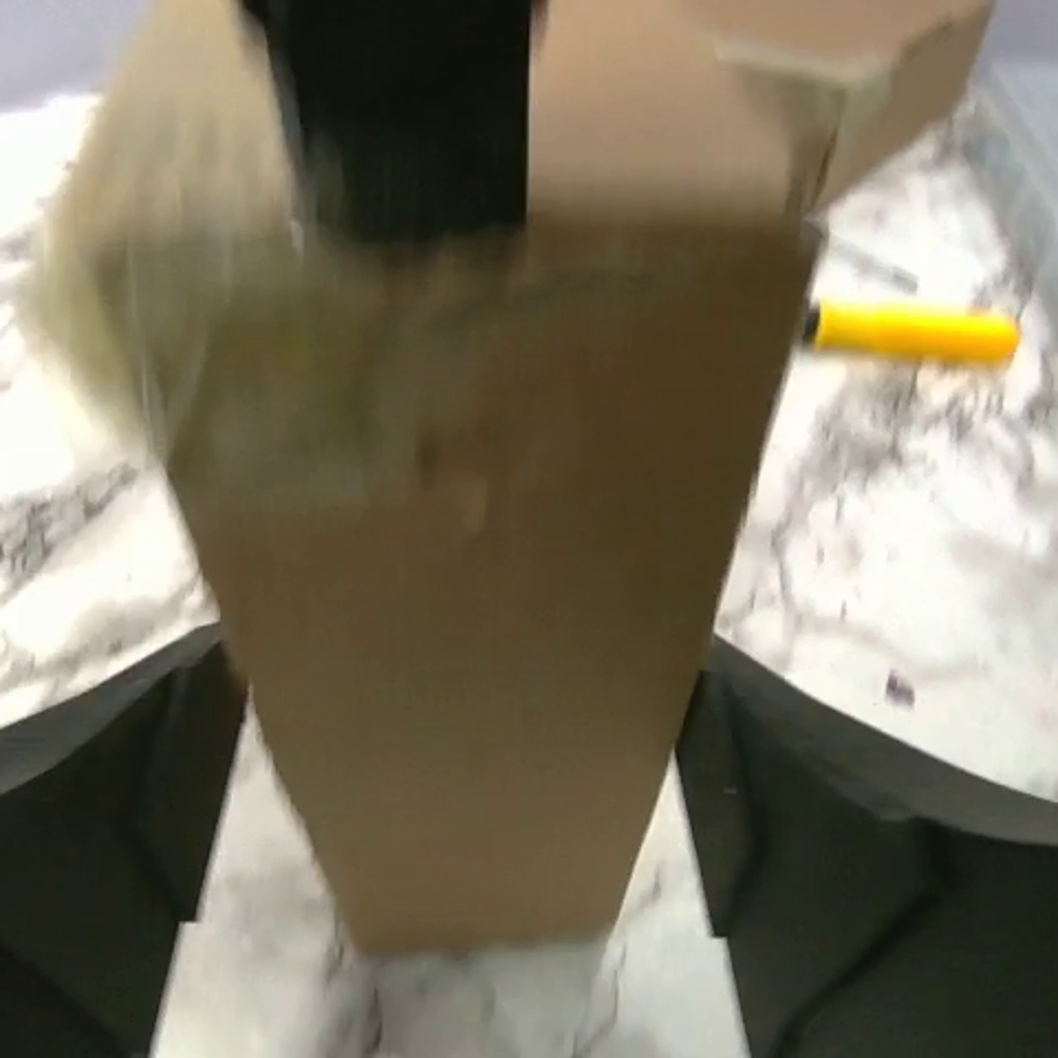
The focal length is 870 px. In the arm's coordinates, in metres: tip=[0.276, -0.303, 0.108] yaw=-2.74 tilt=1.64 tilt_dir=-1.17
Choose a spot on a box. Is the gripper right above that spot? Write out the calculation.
Box: pixel (468, 638)
Going straight down, the gripper lands at: (462, 872)
Error right in the image: about 0.003 m
Error up in the image: about -0.025 m (measured in the arm's xy plane; from this camera angle, the point appears above the landing spot)
Image right, in the arm's axes = (cos(yaw), sin(yaw)) = (cos(-2.74), sin(-2.74)) = (-0.920, -0.391)
Image up, in the arm's axes = (-sin(yaw), cos(yaw)) = (0.391, -0.920)
Move = error right * image right + error up * image up = 0.003 * (-0.920, -0.391) + (-0.025) * (0.391, -0.920) = (-0.013, 0.022) m
Target = tip + move = (0.276, -0.303) + (-0.013, 0.022) = (0.263, -0.281) m
Distance to move = sqrt((-0.013)^2 + 0.022^2) = 0.026 m
Lined up (within 0.02 m)? 0.026 >= 0.02, so no
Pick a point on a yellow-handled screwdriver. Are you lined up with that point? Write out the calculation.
Yellow-handled screwdriver: pixel (904, 331)
Going straight down, the gripper lands at: (462, 872)
Error right in the image: about 0.174 m
Error up in the image: about 0.212 m
Image right, in the arm's axes = (cos(yaw), sin(yaw)) = (cos(-2.74), sin(-2.74)) = (-0.920, -0.391)
Image up, in the arm's axes = (-sin(yaw), cos(yaw)) = (0.391, -0.920)
Move = error right * image right + error up * image up = 0.174 * (-0.920, -0.391) + 0.212 * (0.391, -0.920) = (-0.077, -0.263) m
Target = tip + move = (0.276, -0.303) + (-0.077, -0.263) = (0.199, -0.566) m
Distance to move = sqrt((-0.077)^2 + (-0.263)^2) = 0.274 m
Lined up (within 0.02 m)? 0.274 >= 0.02, so no
